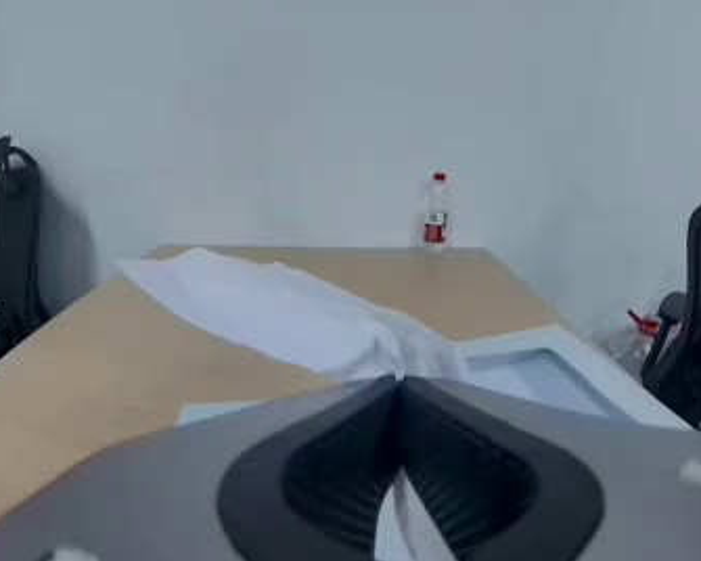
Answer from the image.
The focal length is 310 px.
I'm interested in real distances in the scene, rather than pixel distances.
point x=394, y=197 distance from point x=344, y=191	145 mm
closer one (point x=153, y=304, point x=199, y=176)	point x=153, y=304
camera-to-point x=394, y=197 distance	871 mm
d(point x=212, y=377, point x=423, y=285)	466 mm
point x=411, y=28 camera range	669 mm
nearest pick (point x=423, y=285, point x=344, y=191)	point x=423, y=285
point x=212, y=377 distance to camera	444 mm
